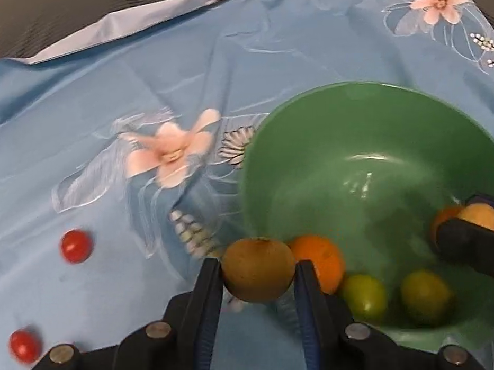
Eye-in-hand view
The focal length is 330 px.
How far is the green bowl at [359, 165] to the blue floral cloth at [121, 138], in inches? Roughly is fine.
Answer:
About 9in
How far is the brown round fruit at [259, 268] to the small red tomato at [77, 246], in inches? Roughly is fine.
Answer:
About 8in
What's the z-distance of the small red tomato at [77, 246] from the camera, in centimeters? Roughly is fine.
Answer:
About 24cm
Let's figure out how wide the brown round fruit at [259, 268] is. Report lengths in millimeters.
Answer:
About 26mm
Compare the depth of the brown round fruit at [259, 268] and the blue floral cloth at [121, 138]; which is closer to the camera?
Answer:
The brown round fruit
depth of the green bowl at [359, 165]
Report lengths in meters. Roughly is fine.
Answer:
About 0.28m
